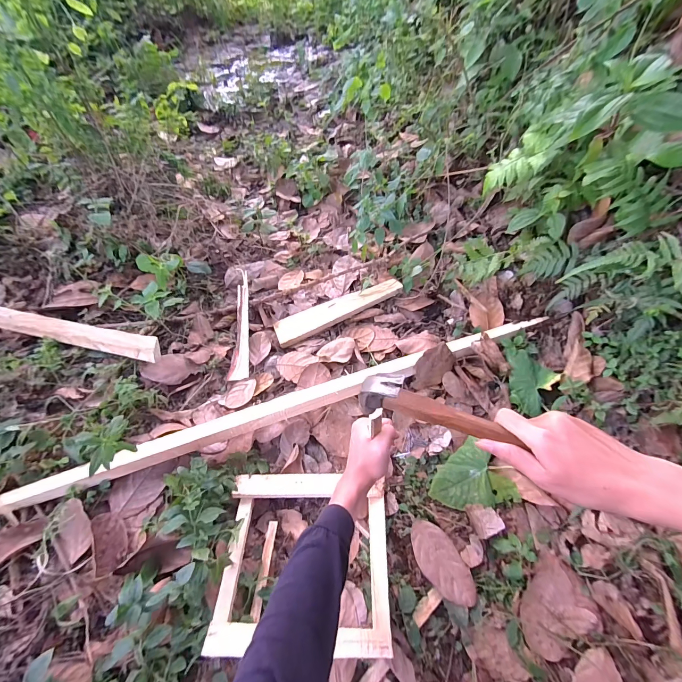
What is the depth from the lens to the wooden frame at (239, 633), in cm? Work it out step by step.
Edge pixels: (202, 647), (392, 646)
True size across the line of sight ≈ 32.1 cm
Size in the image = √((392 - 202)² + (647 - 646)²) = 190 px
Focal length ≈ 320 px
Depth = focal length × true size / size in the image = 320 × 32.1 / 190 = 54.1 cm
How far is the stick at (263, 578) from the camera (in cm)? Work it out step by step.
Edge pixels: (273, 520), (254, 622)
True size across the line of sight ≈ 17.9 cm
Size in the image = √((273 - 254)² + (622 - 520)²) = 104 px
Depth = focal length × true size / size in the image = 320 × 17.9 / 104 = 55.1 cm
